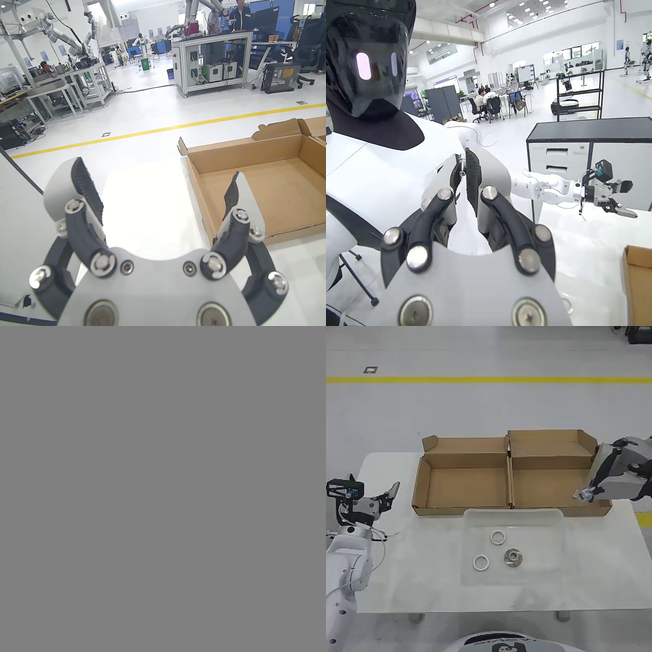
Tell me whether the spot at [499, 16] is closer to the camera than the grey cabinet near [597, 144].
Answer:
No
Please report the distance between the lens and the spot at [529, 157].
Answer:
Roughly 1.04 meters
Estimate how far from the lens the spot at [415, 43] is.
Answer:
Roughly 4.76 meters
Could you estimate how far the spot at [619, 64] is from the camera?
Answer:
Roughly 4.82 meters
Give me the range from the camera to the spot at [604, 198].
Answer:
Roughly 0.48 meters
